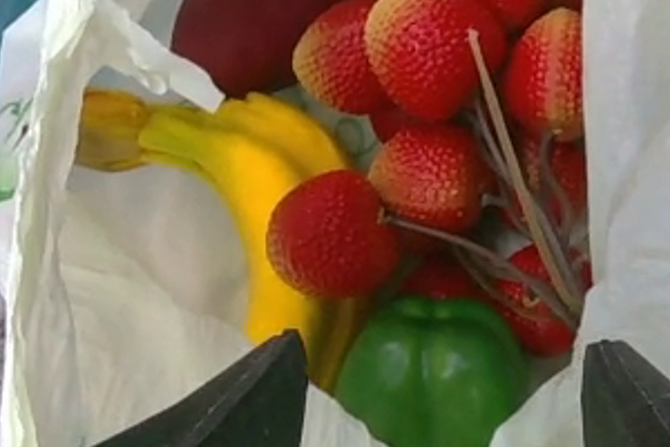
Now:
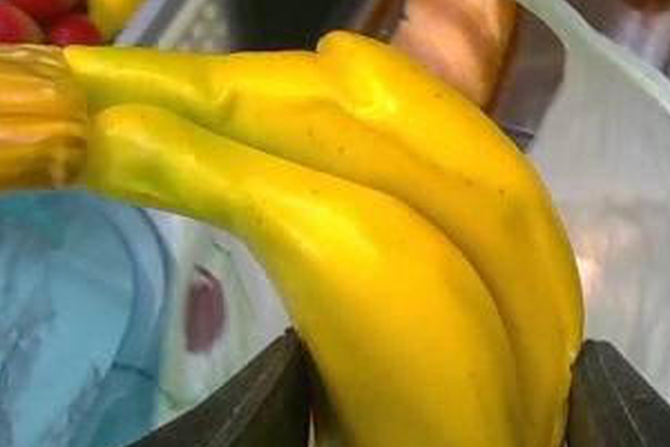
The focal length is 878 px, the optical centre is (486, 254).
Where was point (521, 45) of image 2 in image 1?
out of view
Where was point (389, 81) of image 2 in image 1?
moved
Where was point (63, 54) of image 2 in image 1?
moved
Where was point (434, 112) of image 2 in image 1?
moved
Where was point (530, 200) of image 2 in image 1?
moved
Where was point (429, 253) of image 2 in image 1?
moved
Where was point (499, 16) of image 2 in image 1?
out of view
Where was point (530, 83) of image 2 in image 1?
out of view
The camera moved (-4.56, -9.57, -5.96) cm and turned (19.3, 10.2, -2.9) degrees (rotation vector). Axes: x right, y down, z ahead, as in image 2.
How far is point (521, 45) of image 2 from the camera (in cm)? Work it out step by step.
In image 1: out of view, so can't triangulate
Depth ≈ 51.8 cm
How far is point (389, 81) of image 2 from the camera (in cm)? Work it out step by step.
In image 1: it moved, so can't triangulate
Depth ≈ 11.9 cm
